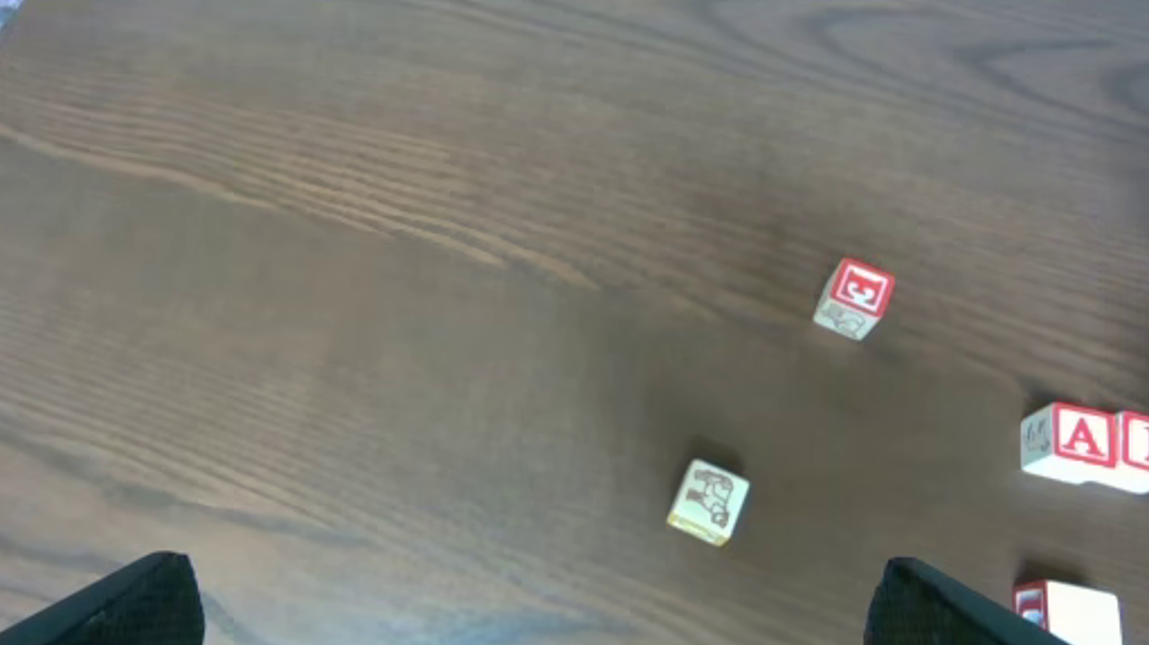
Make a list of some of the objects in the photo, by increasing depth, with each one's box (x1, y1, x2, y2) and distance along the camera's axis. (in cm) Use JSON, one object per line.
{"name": "white letter block", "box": [668, 461, 749, 546], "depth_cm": 36.1}
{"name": "white letter block", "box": [1021, 402, 1118, 483], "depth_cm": 36.4}
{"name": "white letter block", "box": [814, 258, 895, 339], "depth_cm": 40.2}

